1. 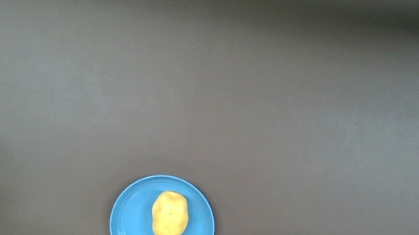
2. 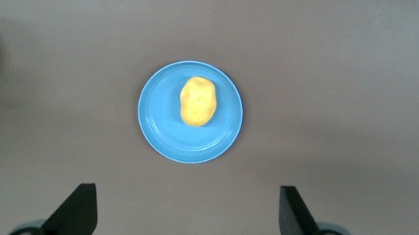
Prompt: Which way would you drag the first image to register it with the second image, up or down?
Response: up

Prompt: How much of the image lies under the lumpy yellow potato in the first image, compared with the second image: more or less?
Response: less

